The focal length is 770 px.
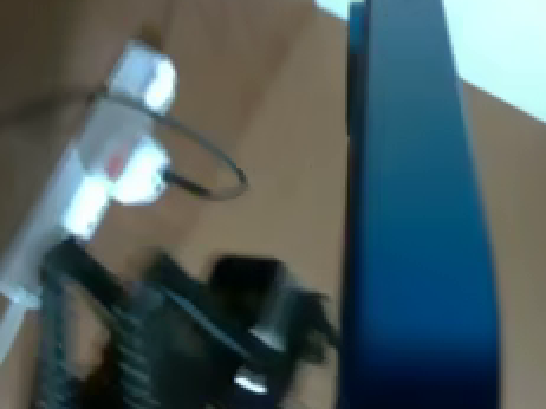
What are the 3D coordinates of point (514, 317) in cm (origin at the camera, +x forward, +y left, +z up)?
(92.1, -30.0, -14.1)

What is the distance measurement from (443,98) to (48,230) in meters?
0.52

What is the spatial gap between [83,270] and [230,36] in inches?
20.94

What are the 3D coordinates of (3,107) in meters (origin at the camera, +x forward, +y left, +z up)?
(0.477, 0.154, 0.056)

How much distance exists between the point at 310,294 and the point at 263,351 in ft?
0.24

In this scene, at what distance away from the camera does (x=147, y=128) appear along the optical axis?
59.0 cm

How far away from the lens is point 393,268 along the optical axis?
0.06 m

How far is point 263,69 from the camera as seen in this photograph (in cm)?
95.4

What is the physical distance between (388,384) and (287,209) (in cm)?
94.6

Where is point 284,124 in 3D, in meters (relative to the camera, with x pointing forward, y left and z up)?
(1.015, -0.019, 0.105)

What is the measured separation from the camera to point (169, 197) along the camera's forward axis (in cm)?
86.8

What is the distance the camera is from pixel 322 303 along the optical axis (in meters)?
0.36

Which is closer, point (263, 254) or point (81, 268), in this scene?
point (81, 268)

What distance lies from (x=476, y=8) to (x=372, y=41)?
2.270ft

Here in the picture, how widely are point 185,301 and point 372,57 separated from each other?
0.18m

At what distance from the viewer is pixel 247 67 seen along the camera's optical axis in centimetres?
88.5

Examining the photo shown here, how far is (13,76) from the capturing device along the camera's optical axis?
469mm

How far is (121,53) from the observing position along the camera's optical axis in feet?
1.91

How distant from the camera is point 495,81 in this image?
2.977 feet
